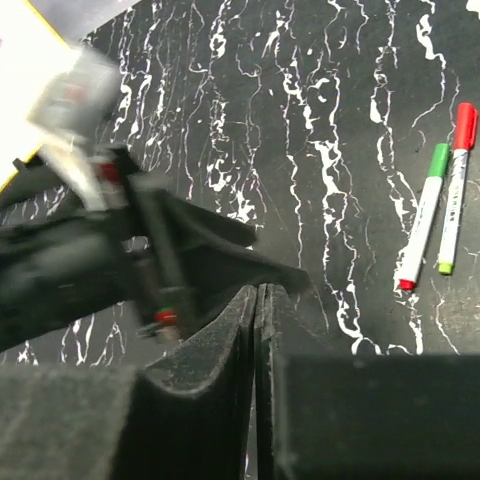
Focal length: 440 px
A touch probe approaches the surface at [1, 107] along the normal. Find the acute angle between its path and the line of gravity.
34°

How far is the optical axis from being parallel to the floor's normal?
40°

